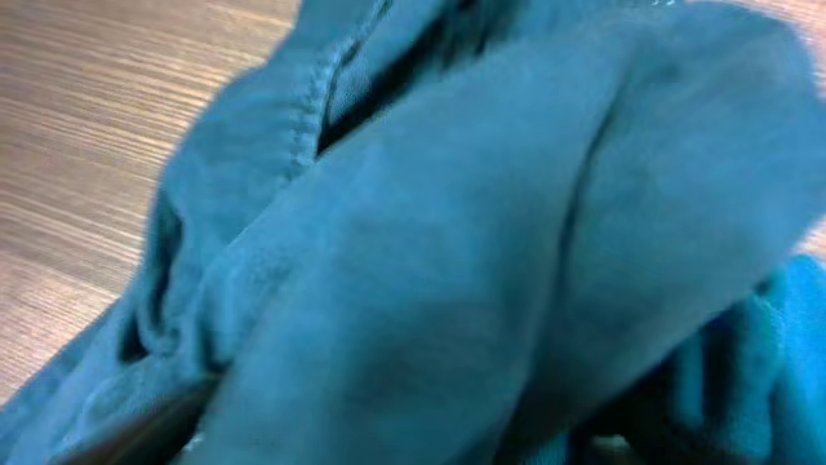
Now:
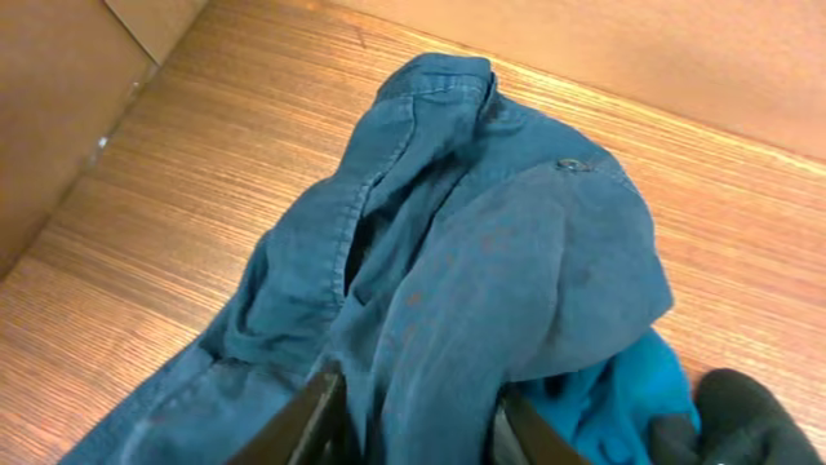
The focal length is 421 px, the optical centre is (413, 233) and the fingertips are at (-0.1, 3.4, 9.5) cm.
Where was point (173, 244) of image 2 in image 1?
[61, 168]
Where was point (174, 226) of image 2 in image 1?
[59, 141]
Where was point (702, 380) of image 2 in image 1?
out of view
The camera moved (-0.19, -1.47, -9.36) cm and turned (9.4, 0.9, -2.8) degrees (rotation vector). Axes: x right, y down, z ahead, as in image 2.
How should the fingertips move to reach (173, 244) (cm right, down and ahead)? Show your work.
Same point in image 1: (61, 168)
Lens distortion: small
Corrected for the turn = (61, 168) rotated by (-9.4, -0.9, 2.8) degrees = (57, 220)
Shift in x = 57 - 173 = -116 px
Pixels from centre = 57 - 413 = -356 px
Depth = (focal length × move right - pixels from centre × move ahead) / shift = (421 × (-0.19) - (-356) × (-9.36)) / (-116) = (-79.99 - 3332.16) / (-116) = -3412.15 / (-116) = 29.4 cm
Right of the camera = (x - centre x) × depth / focal length = (173 - 413) × 29.4 / 421 = -16.8 cm
Down from the camera = (y - centre y) × depth / focal length = (244 - 233) × 29.4 / 421 = 0.8 cm
Offset = (right, down, depth) - fingertips = (-16.8, 0.8, 29.4) - (-0.1, 3.4, 9.5) = (-16.7, -2.6, 19.9) cm
If I closed now, would that point be between the fingertips? no
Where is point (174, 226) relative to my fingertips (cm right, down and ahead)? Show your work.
Same point in image 1: (59, 141)
Lens distortion: small
Corrected for the turn = (59, 141) rotated by (-9.4, -0.9, 2.8) degrees = (60, 194)
Shift in x = 60 - 174 = -114 px
Pixels from centre = 60 - 413 = -353 px
Depth = (focal length × move right - pixels from centre × move ahead) / shift = (421 × (-0.19) - (-353) × (-9.36)) / (-114) = (-79.99 - 3304.08) / (-114) = -3384.07 / (-114) = 29.7 cm
Right of the camera ≈ -17.1 cm
Down from the camera ≈ -0.5 cm
Offset = (right, down, depth) - fingertips = (-17.1, -0.5, 29.7) - (-0.1, 3.4, 9.5) = (-17.0, -3.9, 20.2) cm
If I closed now, would that point be between the fingertips? no
